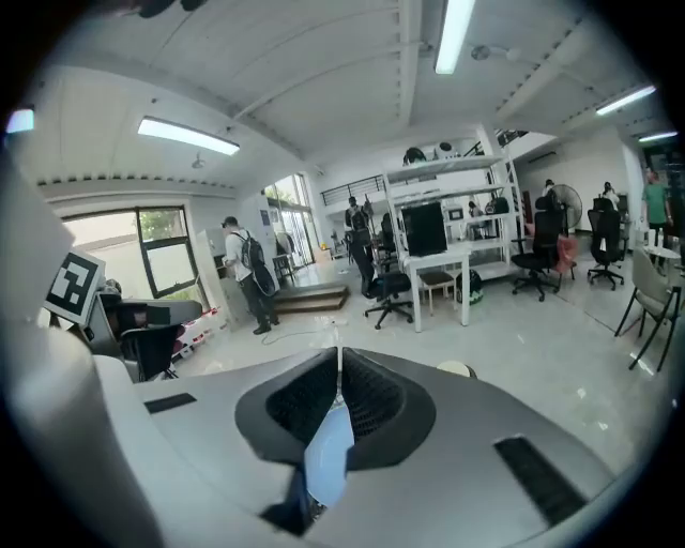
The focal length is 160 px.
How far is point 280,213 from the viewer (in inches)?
194.36

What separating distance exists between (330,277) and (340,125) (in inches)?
114.23

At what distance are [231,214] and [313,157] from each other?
212.2cm

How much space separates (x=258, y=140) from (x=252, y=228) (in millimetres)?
2208

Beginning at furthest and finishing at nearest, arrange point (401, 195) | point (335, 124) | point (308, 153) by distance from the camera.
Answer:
point (401, 195) > point (308, 153) > point (335, 124)

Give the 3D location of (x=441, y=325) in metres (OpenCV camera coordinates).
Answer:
(1.040, 0.574, 1.503)

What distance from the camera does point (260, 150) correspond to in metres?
2.077

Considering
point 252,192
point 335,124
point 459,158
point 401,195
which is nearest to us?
point 459,158

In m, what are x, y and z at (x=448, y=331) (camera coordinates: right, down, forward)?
(1.060, 0.597, 1.391)

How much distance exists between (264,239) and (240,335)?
259.6 centimetres

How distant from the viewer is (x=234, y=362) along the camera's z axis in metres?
1.628

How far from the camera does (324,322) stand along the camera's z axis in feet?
7.323

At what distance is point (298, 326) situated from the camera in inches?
89.38

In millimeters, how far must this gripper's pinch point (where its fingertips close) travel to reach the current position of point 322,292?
2896

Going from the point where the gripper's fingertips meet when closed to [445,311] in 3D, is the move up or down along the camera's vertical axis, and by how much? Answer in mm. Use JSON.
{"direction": "down", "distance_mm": 429}

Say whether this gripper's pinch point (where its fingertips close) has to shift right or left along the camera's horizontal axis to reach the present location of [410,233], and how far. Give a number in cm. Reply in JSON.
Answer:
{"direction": "right", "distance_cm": 64.4}

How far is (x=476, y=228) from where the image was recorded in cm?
377.4

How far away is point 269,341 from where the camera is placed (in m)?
1.985

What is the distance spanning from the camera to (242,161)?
2185mm

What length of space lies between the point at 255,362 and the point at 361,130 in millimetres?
3765

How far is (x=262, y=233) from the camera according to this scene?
12.967ft

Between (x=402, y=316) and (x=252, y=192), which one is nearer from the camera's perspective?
(x=402, y=316)

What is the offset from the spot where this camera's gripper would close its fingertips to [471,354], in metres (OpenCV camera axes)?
(1.058, 0.628, 0.921)

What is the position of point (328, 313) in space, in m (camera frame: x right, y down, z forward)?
(-0.231, 0.661, 2.511)

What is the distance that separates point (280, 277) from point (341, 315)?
2.625m

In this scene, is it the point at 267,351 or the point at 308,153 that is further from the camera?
the point at 308,153

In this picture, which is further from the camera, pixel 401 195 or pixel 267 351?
pixel 401 195
